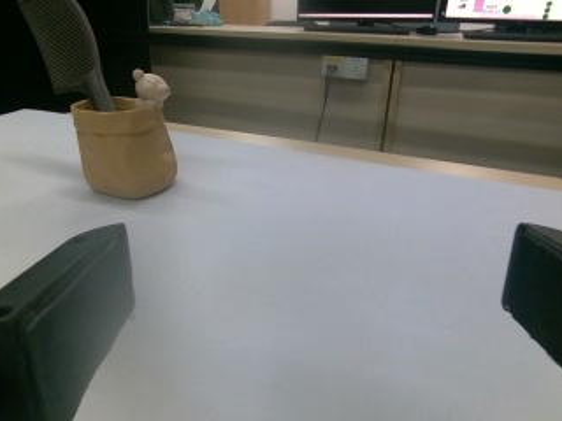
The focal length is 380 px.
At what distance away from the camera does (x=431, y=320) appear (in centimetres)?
21.2

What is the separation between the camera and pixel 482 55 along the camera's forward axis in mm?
1249

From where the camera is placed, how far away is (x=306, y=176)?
0.39 meters

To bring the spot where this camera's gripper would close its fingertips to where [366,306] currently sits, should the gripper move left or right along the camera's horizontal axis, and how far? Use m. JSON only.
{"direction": "right", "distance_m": 0.040}

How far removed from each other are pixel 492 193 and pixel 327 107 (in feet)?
4.09

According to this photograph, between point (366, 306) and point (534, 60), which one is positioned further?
point (534, 60)

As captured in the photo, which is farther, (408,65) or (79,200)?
(408,65)

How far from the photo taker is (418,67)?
1.35 meters

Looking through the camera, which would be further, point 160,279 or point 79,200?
point 79,200

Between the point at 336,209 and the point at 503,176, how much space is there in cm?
26.3

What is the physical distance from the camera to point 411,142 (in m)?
1.48

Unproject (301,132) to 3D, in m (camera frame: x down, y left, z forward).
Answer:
(-0.332, -0.086, 1.624)

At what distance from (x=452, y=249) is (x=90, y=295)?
0.26m

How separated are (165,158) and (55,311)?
0.992 ft

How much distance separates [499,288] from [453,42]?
1.22m

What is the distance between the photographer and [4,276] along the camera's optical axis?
0.24 meters

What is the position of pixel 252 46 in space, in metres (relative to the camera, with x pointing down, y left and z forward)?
(-0.662, 0.116, 1.534)

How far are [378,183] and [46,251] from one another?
288 mm

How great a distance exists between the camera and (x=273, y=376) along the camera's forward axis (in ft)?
0.59

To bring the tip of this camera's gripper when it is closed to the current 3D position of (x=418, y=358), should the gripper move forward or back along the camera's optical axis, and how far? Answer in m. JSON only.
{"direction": "forward", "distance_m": 0.077}

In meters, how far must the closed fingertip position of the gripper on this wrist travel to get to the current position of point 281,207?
0.22

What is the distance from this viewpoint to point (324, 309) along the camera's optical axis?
0.22 metres

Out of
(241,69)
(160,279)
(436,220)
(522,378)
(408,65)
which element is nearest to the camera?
(522,378)

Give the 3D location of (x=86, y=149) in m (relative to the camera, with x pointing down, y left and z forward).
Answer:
(-0.052, 0.167, 0.328)

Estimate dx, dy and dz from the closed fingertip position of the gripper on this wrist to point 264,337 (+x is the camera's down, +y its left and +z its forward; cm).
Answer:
(6.1, 1.8, 9.0)

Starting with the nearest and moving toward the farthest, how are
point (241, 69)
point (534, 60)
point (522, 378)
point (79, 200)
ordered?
point (522, 378) → point (79, 200) → point (534, 60) → point (241, 69)

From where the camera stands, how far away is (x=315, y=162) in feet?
1.40
